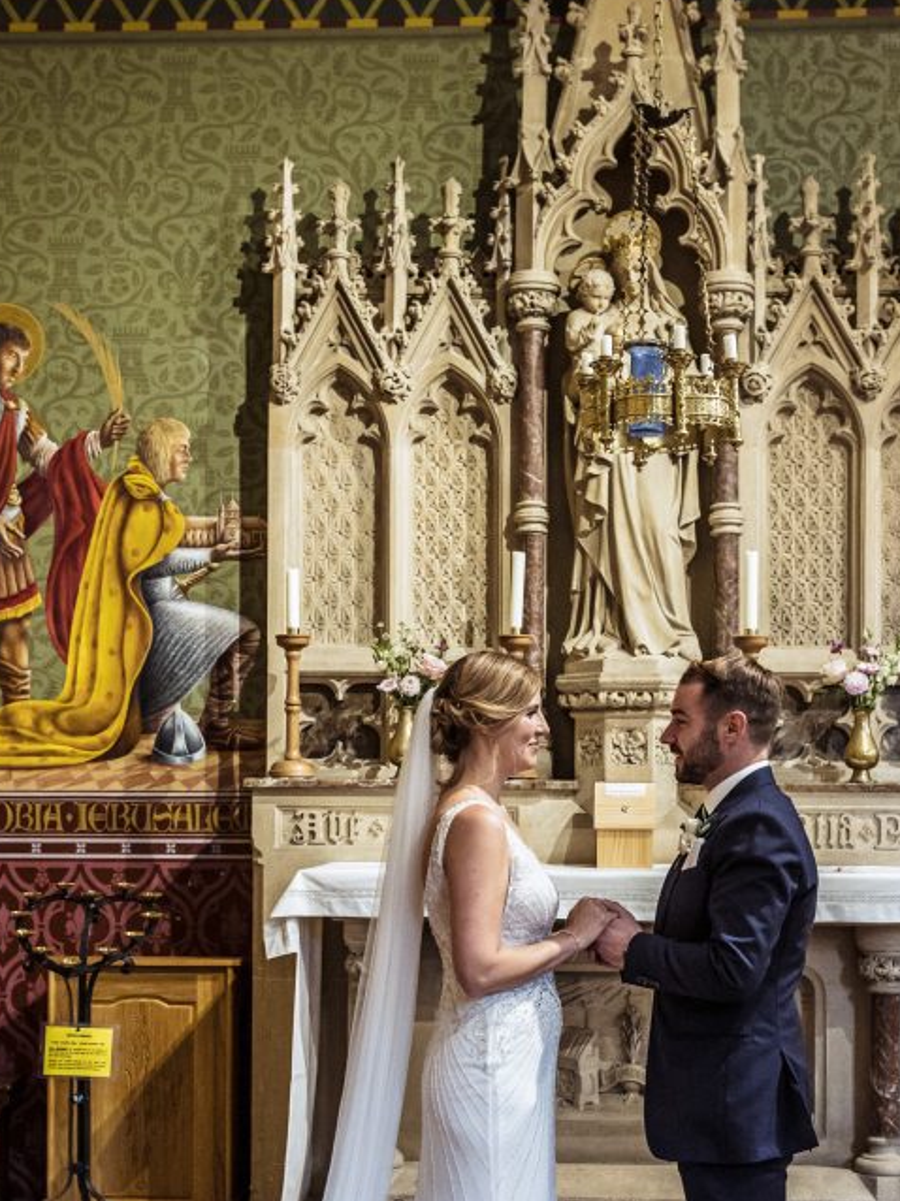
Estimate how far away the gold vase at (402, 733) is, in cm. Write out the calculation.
Edge pixels: (408, 704), (396, 770)
Actual size ≈ 24.6 cm
Size in the image = √((408 - 396)² + (770 - 704)²) = 67 px
Focal length ≈ 1790 px
Depth = focal length · actual size / size in the image = 1790 · 24.6 / 67 = 657.2 cm
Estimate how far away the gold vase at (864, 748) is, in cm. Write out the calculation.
Edge pixels: (868, 708), (857, 781)
Actual size ≈ 26.4 cm
Size in the image = √((868 - 857)² + (781 - 708)²) = 74 px
Depth = focal length · actual size / size in the image = 1790 · 26.4 / 74 = 638.6 cm
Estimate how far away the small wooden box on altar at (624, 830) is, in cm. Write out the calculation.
Edge pixels: (624, 782), (624, 868)
Actual size ≈ 29.6 cm
Size in the image = 868 - 782 = 86 px
Depth = focal length · actual size / size in the image = 1790 · 29.6 / 86 = 616.1 cm
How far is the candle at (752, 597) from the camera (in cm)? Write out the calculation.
Edge pixels: (751, 549), (751, 634)
Actual size ≈ 30.8 cm
Size in the image = 634 - 549 = 85 px
Depth = focal length · actual size / size in the image = 1790 · 30.8 / 85 = 648.6 cm
